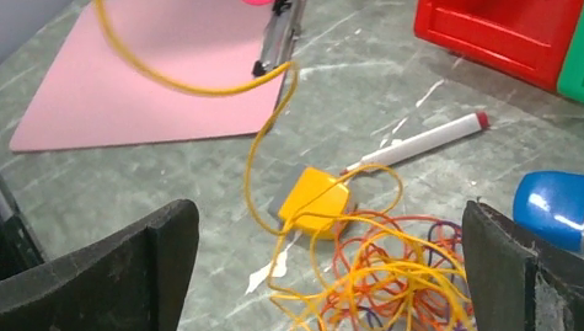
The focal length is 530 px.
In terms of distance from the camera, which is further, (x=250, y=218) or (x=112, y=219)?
(x=112, y=219)

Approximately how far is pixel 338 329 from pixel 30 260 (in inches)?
11.63

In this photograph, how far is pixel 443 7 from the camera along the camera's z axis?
38.1cm

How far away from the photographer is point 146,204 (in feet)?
1.532

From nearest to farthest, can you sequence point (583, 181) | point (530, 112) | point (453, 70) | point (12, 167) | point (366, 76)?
point (583, 181) < point (530, 112) < point (453, 70) < point (366, 76) < point (12, 167)

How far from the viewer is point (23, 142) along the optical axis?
58.4 cm

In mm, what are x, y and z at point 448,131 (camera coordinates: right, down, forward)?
(111, -24, 367)

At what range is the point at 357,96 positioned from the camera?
1.413ft

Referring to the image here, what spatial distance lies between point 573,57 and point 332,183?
17.7 cm

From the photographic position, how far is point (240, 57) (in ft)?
1.683

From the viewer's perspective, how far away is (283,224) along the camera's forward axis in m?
0.396

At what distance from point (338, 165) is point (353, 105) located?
56mm

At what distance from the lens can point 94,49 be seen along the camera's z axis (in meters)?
0.625

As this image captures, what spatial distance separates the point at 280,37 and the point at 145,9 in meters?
0.212

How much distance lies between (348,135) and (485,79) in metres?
0.112

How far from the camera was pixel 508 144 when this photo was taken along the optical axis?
0.353m

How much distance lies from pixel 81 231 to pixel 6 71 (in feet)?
1.014

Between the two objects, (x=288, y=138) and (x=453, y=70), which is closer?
(x=453, y=70)

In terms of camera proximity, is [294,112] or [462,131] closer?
[462,131]

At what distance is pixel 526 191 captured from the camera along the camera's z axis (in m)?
0.309

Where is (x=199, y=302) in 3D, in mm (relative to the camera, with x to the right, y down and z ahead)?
(-65, 97, 395)

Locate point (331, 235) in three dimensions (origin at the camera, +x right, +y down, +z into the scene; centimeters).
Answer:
(2.8, 4.8, 36.6)

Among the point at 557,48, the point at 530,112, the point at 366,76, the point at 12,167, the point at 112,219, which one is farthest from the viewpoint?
the point at 12,167
